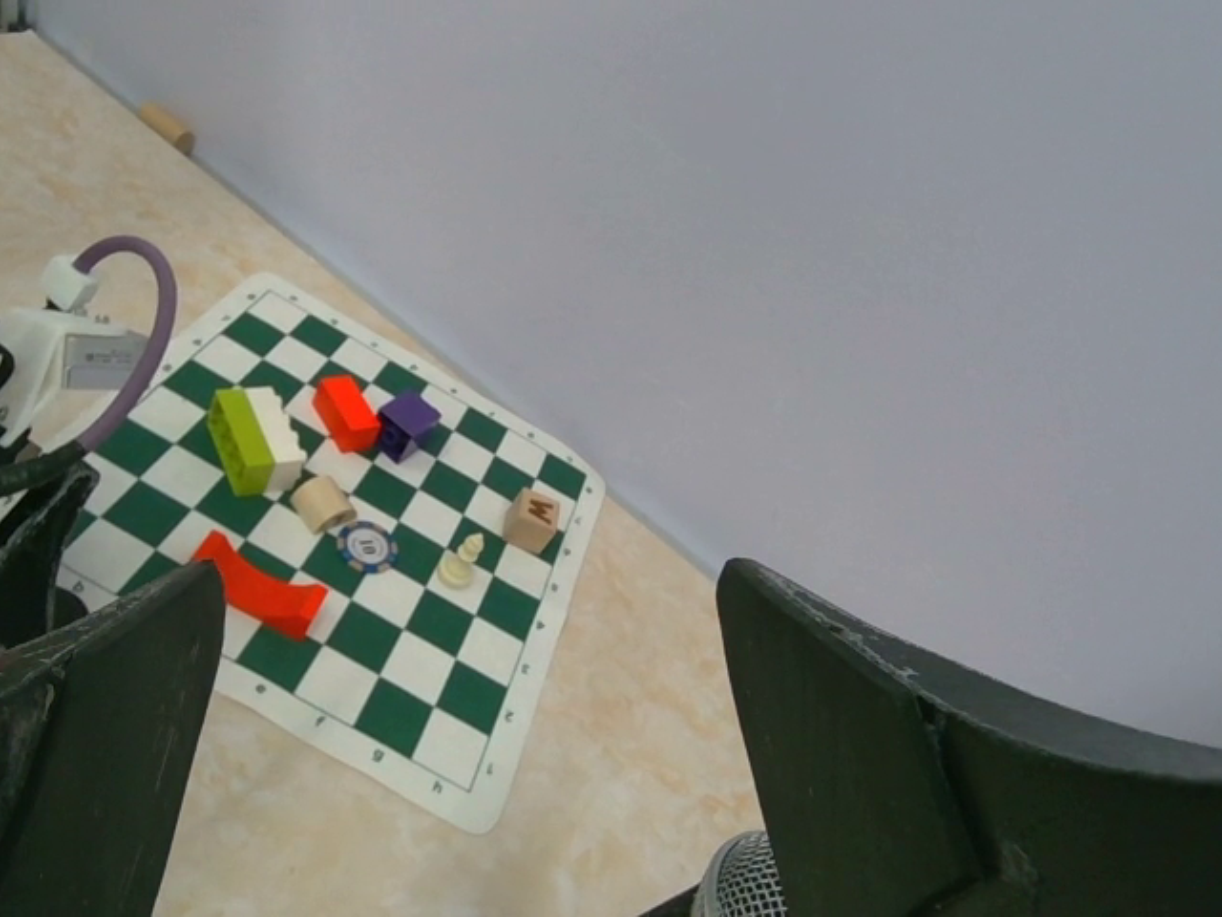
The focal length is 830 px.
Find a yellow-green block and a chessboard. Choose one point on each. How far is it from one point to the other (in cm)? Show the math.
Yellow-green block: pixel (231, 419), depth: about 51.9 cm
Chessboard: pixel (405, 688), depth: about 48.5 cm
Difference across the image: about 19.6 cm
Depth difference = 51.9 - 48.5 = 3.4 cm
Total distance = sqrt(difference across the image^2 + depth difference^2) = sqrt(19.6^2 + 3.4^2) = 19.9 cm
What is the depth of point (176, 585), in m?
0.126
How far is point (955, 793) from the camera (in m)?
0.076
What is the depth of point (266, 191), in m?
0.748
